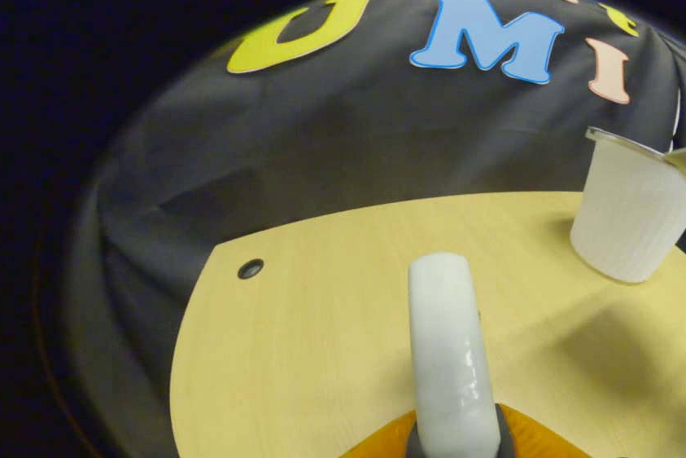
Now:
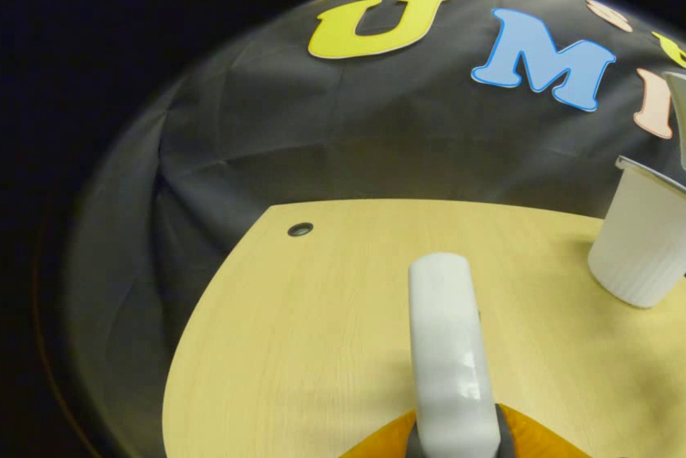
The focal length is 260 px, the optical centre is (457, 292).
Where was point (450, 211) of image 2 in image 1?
[410, 214]
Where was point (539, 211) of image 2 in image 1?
[506, 197]
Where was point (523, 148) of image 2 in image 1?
[479, 131]
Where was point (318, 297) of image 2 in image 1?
[286, 352]
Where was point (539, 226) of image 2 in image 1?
[512, 214]
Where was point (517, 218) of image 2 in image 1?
[486, 210]
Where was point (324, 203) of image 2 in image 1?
[271, 230]
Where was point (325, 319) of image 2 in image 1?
[301, 379]
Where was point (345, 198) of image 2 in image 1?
[291, 221]
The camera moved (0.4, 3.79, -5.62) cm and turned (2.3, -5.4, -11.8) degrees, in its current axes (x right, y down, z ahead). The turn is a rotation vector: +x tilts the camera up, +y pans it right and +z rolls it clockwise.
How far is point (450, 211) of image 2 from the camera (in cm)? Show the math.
Same point in image 1: (410, 214)
Lens distortion: too large to triangulate
Depth ≈ 49.9 cm
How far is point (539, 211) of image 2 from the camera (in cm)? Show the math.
Same point in image 1: (506, 197)
Lens distortion: too large to triangulate
Depth ≈ 56.2 cm
